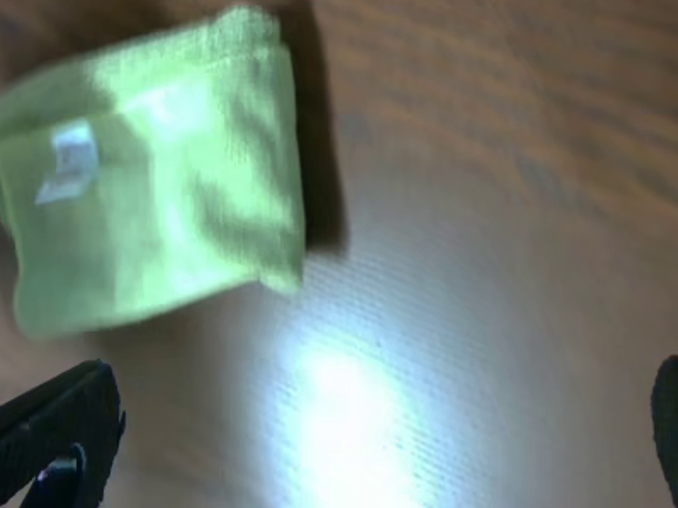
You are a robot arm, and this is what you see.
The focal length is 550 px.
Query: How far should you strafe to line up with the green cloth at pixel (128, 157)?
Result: 10.8cm left
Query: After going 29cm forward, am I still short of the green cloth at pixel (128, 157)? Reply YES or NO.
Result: NO
